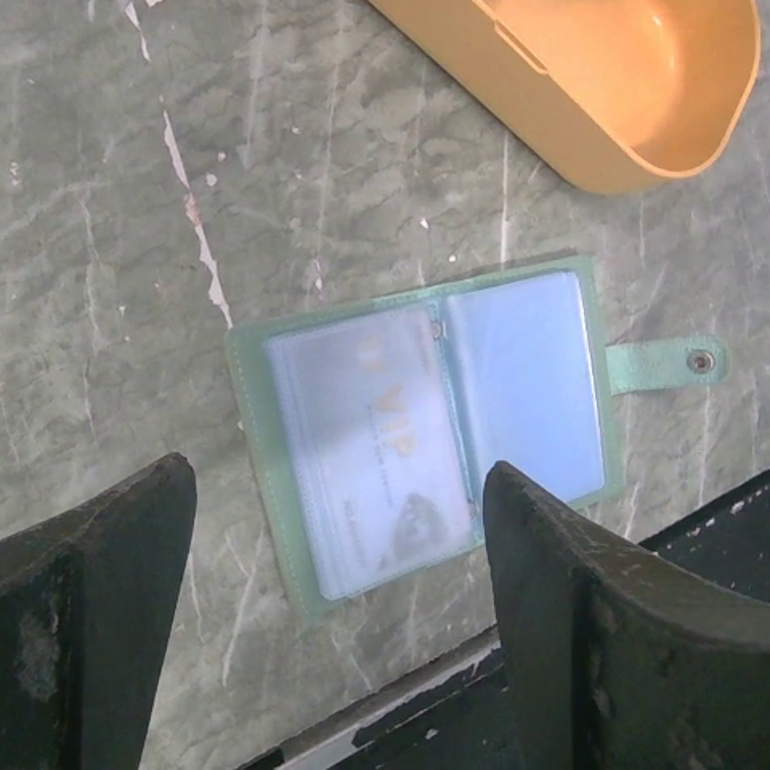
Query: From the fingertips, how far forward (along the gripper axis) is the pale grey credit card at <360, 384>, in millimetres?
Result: Roughly 73 mm.
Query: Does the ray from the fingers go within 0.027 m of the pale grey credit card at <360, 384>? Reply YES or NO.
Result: NO
